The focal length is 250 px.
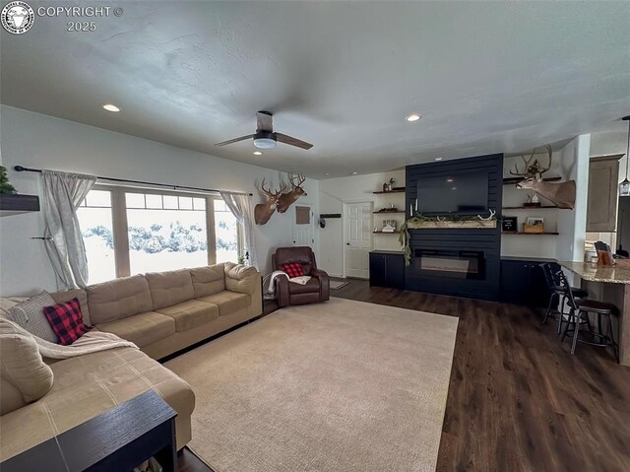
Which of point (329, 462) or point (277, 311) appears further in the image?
point (277, 311)

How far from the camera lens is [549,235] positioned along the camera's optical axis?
15.3 ft

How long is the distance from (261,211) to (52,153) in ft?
9.83

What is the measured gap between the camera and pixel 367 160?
15.9 feet

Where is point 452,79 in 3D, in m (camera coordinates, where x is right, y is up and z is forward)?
(1.12, 1.28, 2.03)

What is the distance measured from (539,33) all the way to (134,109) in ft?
11.0

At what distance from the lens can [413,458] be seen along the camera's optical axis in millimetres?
1649

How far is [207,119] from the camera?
2.77 meters

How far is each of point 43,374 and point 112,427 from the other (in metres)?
1.10

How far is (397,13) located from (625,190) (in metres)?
3.80

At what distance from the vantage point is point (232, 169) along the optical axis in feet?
15.4

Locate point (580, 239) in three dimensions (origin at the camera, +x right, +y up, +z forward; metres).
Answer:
(3.91, -0.06, 3.66)

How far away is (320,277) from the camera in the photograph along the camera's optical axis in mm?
4766

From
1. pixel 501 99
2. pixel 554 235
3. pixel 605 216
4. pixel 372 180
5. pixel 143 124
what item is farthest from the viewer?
pixel 372 180

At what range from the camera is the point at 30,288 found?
2570mm

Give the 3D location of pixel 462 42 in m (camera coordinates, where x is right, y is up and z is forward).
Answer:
(0.96, 1.25, 1.61)

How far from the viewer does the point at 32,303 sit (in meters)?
2.21

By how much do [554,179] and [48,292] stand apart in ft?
24.5

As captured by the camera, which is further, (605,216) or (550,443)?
(605,216)

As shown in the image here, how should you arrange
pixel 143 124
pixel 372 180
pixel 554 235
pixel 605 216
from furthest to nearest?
pixel 372 180
pixel 554 235
pixel 605 216
pixel 143 124

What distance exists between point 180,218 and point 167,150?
1.04 meters

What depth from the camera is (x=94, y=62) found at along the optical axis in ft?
5.78

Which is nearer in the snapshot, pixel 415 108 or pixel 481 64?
pixel 481 64
